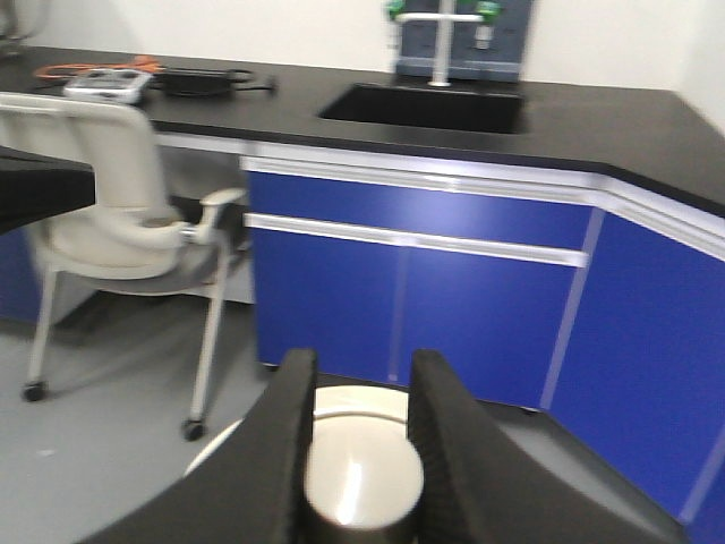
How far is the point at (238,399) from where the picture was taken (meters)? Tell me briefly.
It's about 1.57 m away.
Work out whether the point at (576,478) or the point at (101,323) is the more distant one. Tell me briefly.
The point at (101,323) is further.
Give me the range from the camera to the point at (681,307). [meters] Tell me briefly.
I'd estimate 1.06 m.
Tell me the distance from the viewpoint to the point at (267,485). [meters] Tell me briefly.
I'd estimate 0.07 m.
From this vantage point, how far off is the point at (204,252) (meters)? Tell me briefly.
1.39 m, roughly.
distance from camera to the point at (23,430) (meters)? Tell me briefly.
About 1.46 m from the camera.
